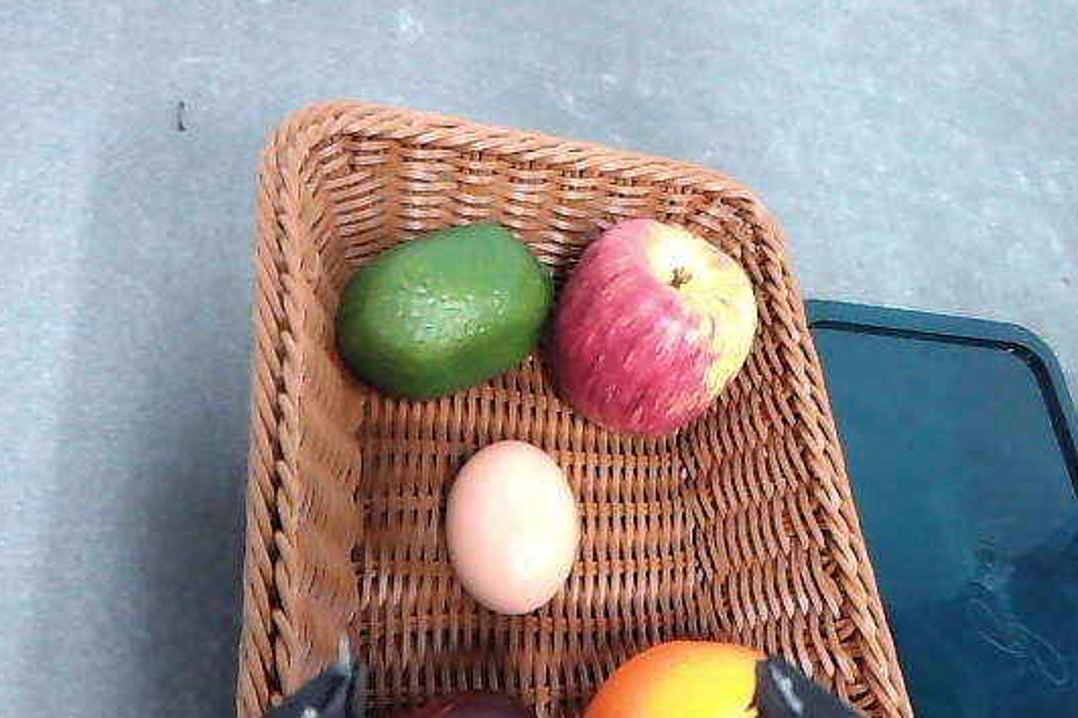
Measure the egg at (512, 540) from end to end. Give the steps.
Real size ≈ 5.8 cm
Opposite edges: (512, 441), (512, 613)
Apparent size = 613 − 441 = 172 px
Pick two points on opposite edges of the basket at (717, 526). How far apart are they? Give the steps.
Real size ≈ 19.8 cm
Opposite edges: (253, 416), (837, 440)
Apparent size = √((837 − 253)² + (440 − 416)²) = 584 px
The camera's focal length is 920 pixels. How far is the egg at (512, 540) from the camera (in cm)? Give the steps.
Depth = focal length × real size ÷ apparent size = 920 × 5.8 ÷ 172 = 31.0 cm
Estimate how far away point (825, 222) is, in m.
0.480
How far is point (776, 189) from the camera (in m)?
0.479
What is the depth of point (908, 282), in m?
0.480
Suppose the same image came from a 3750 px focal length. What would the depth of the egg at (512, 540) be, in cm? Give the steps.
Depth = focal length × real size ÷ apparent size = 3750 × 5.8 ÷ 172 = 126.5 cm
